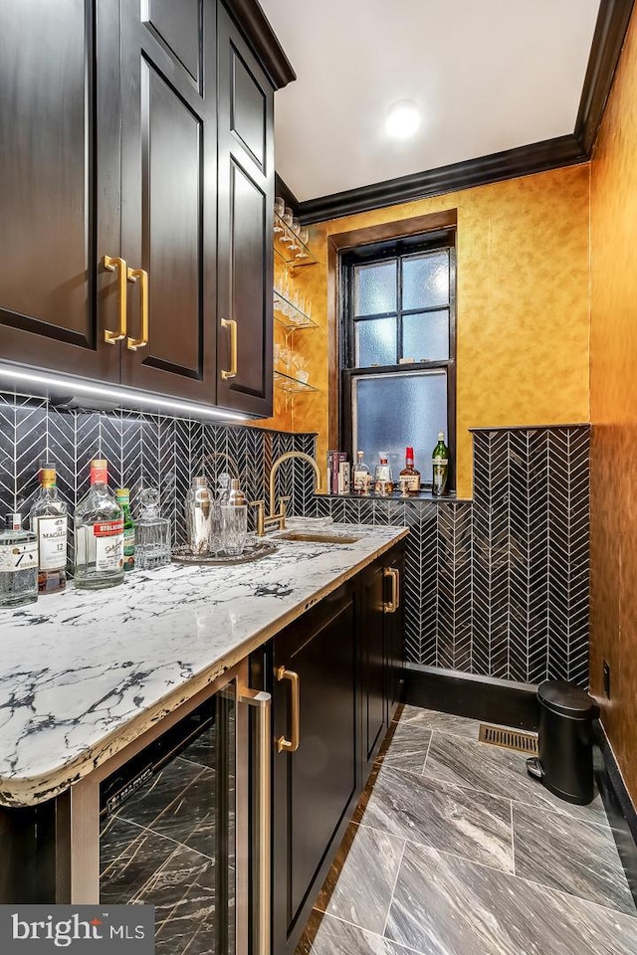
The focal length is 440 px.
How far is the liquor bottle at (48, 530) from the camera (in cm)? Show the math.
Opposite edges: (48, 467), (48, 593)
True size: about 31.4 cm
Size in the image = 593 - 467 = 126 px
Depth = focal length * true size / size in the image = 440 * 31.4 / 126 = 109.7 cm
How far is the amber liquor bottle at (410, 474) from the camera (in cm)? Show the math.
Opposite edges: (409, 446), (409, 496)
True size: about 27.4 cm
Size in the image = 496 - 446 = 50 px
Depth = focal length * true size / size in the image = 440 * 27.4 / 50 = 241.1 cm
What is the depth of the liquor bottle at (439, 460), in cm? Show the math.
Opposite edges: (440, 432), (440, 496)
True size: about 34.2 cm
Size in the image = 496 - 432 = 64 px
Depth = focal length * true size / size in the image = 440 * 34.2 / 64 = 235.1 cm
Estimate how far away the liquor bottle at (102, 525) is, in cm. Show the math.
Opposite edges: (97, 460), (97, 589)
True size: about 33.6 cm
Size in the image = 589 - 460 = 129 px
Depth = focal length * true size / size in the image = 440 * 33.6 / 129 = 114.6 cm
